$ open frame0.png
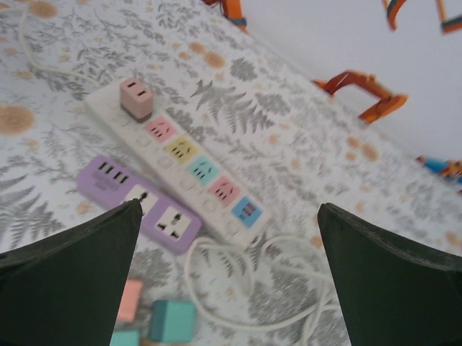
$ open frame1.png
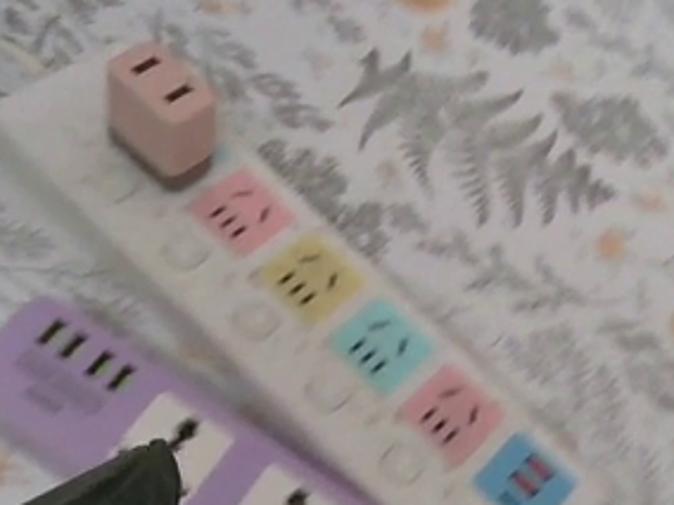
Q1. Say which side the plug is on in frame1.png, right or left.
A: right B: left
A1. B

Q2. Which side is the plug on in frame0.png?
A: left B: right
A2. A

